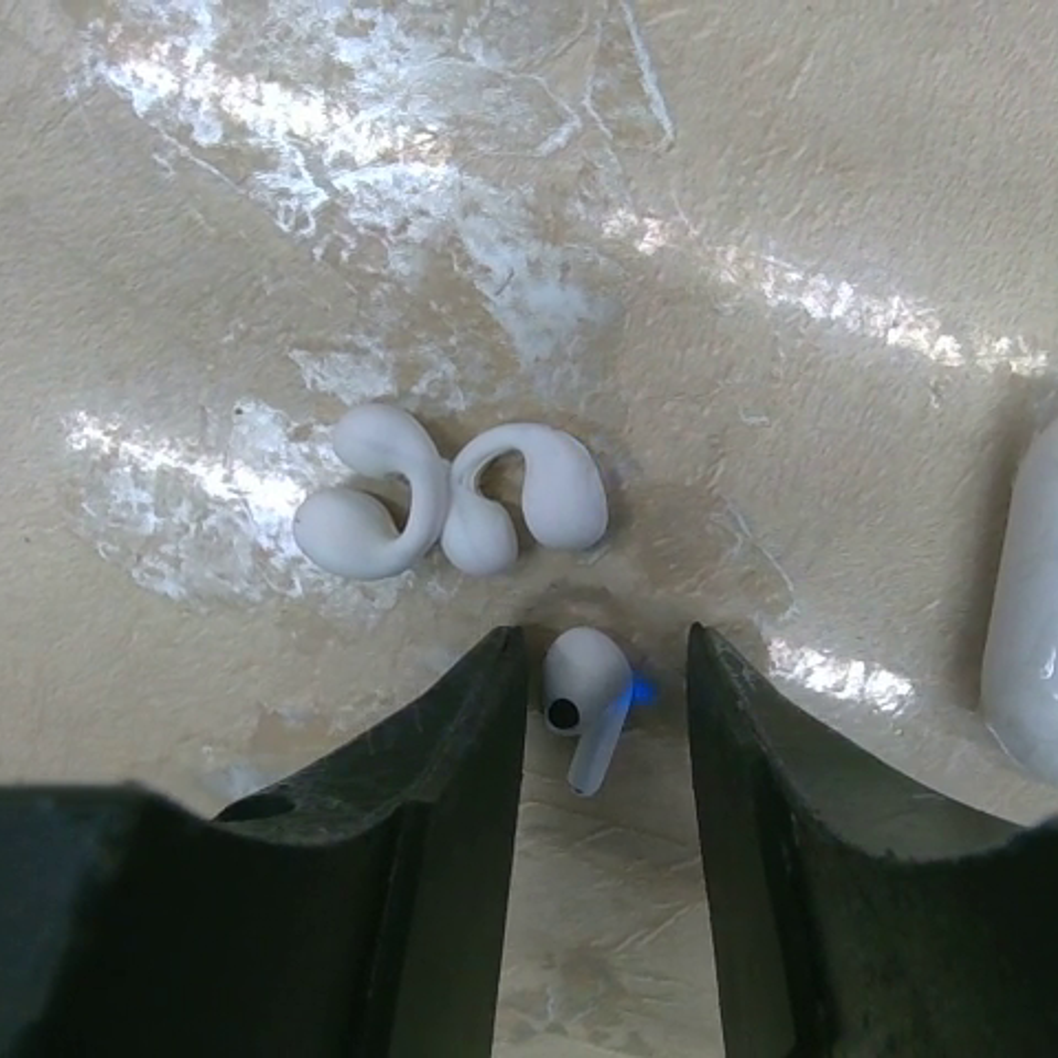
Measured across, the white earbud at <587, 677> comes to 1.4 centimetres.
